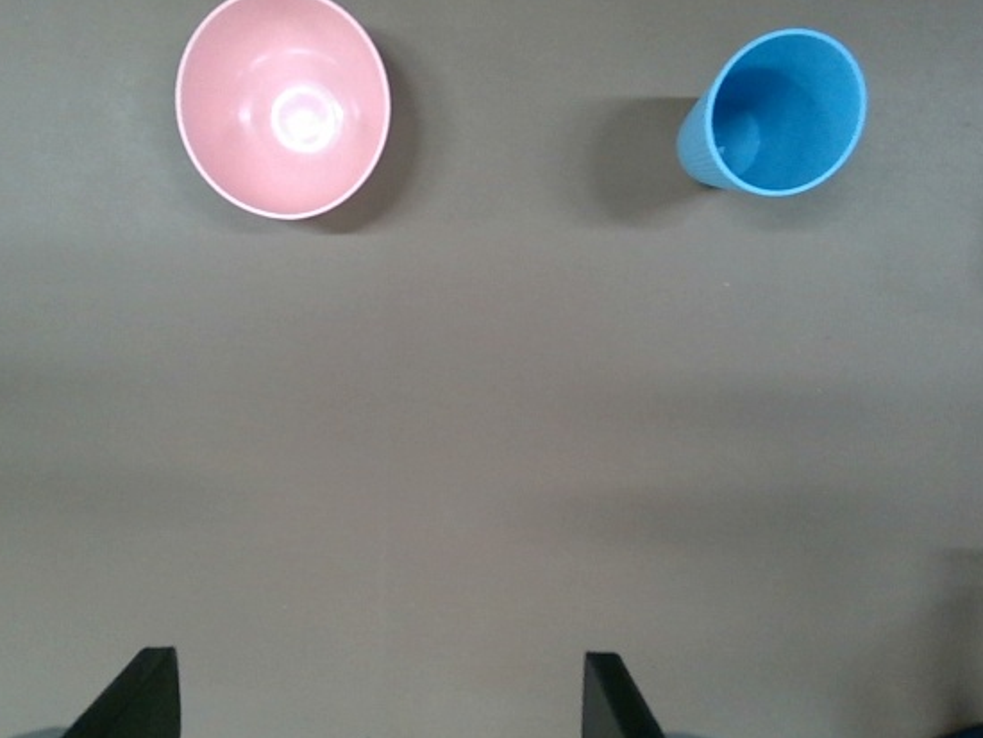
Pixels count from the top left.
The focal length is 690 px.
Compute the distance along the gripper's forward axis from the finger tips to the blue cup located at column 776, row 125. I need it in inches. Roughly 12 inches.
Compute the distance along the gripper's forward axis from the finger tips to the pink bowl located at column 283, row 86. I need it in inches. Roughly 13 inches.
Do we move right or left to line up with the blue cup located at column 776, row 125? Right.
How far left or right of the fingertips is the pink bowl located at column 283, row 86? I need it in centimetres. About 9 centimetres left, I think.
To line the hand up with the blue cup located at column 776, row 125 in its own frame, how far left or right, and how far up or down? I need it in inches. It's 9 inches right and 8 inches up.
